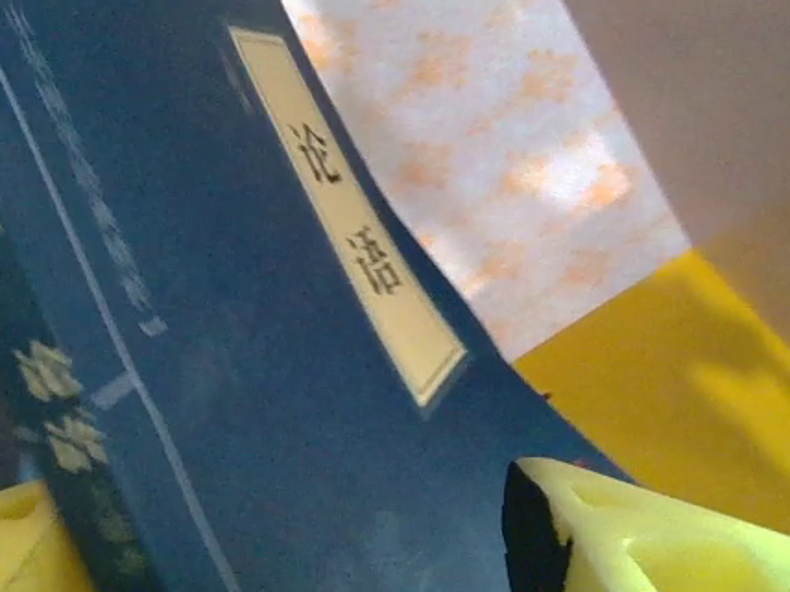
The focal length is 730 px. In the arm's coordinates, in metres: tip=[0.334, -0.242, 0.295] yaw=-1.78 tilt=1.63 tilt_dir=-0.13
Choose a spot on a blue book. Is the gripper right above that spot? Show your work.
Blue book: pixel (275, 425)
Spot straight below the gripper: (257, 538)
Error right in the image ≈ -0.003 m
Error up in the image ≈ 0.019 m
Image right, in the arm's axes = (cos(yaw), sin(yaw)) = (cos(-1.78), sin(-1.78)) = (-0.208, -0.978)
Image up, in the arm's axes = (-sin(yaw), cos(yaw)) = (0.978, -0.208)
Move = error right * image right + error up * image up = -0.003 * (-0.208, -0.978) + 0.019 * (0.978, -0.208) = (0.019, -0.001) m
Goal = tip + move = (0.334, -0.242) + (0.019, -0.001) = (0.353, -0.243) m
Length of the move = sqrt(0.019^2 + (-0.001)^2) = 0.019 m
Lined up (within 0.02 m)? 0.019 < 0.02, so yes
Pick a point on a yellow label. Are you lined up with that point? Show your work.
Yellow label: pixel (419, 342)
Spot straight below the gripper: (257, 538)
Error right in the image ≈ 0.025 m
Error up in the image ≈ 0.070 m
Image right, in the arm's axes = (cos(yaw), sin(yaw)) = (cos(-1.78), sin(-1.78)) = (-0.208, -0.978)
Image up, in the arm's axes = (-sin(yaw), cos(yaw)) = (0.978, -0.208)
Move = error right * image right + error up * image up = 0.025 * (-0.208, -0.978) + 0.070 * (0.978, -0.208) = (0.063, -0.039) m
Goal = tip + move = (0.334, -0.242) + (0.063, -0.039) = (0.397, -0.281) m
Length of the move = sqrt(0.063^2 + (-0.039)^2) = 0.074 m
Lined up (within 0.02 m)? 0.074 >= 0.02, so no
